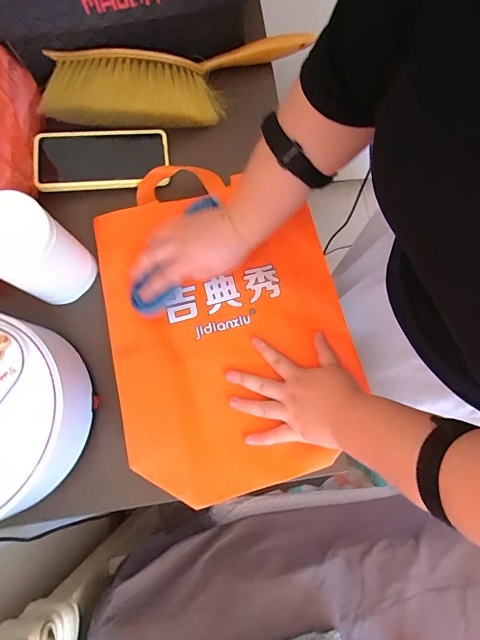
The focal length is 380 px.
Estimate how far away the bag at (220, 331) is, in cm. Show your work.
Edge pixels: (197, 166), (197, 509)
True span parallel to the image plane ≈ 41.5 cm
Span in the image = 509 - 166 = 343 px
Depth = focal length * true span / span in the image = 380 * 41.5 / 343 = 46.0 cm
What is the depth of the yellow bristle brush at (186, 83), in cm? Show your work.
Edge pixels: (46, 54), (314, 36)
True span parallel to the image plane ≈ 37.3 cm
Span in the image = sqrt((314 - 46)^2 + (54 - 36)^2) = 269 px
Depth = focal length * true span / span in the image = 380 * 37.3 / 269 = 52.7 cm
